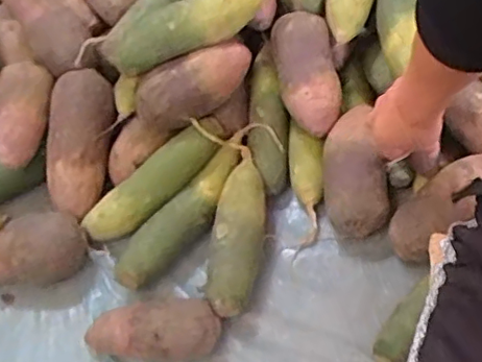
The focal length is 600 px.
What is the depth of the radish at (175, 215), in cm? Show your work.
Endpoints: (117, 281), (239, 159)
Physical size ≈ 20.6 cm
Apparent size = sqrt((239 - 117)^2 + (281 - 159)^2) = 173 px
Distance from the camera = focal length * physical size / apparent size = 600 * 20.6 / 173 = 71.4 cm
